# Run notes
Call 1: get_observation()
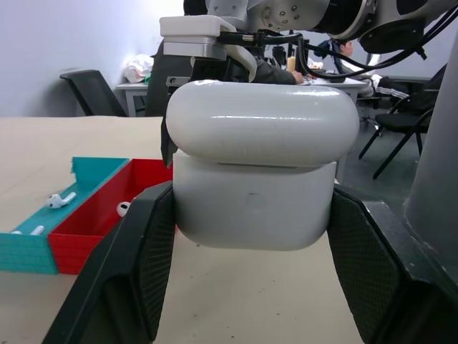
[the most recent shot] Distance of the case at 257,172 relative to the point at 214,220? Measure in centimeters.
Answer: 2.1
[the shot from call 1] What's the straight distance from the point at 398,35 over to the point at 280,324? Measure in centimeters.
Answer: 29.8
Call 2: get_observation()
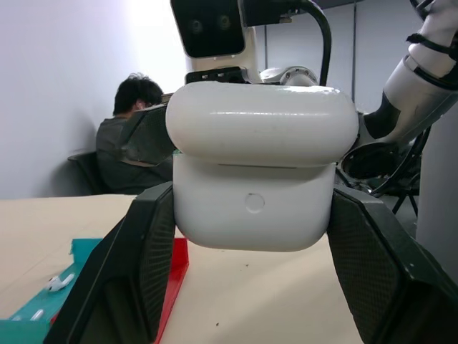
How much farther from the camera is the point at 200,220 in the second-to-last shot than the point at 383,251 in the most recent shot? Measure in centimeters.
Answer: 2.7
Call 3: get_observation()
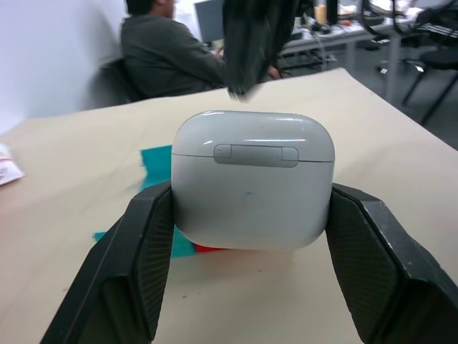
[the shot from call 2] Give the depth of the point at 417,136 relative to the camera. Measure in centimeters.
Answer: 31.4
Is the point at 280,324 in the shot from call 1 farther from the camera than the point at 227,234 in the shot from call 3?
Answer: yes
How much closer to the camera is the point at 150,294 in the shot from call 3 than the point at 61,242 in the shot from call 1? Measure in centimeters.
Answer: 15.5
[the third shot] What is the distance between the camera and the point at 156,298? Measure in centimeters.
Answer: 7.2
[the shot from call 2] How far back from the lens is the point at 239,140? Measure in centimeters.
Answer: 7.3
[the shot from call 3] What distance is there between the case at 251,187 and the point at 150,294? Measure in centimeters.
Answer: 4.1
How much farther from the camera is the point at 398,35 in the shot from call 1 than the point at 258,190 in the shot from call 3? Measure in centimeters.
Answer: 19.8
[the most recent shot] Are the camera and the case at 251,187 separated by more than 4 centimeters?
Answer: yes
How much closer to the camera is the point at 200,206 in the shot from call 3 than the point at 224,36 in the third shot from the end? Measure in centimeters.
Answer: 11.7
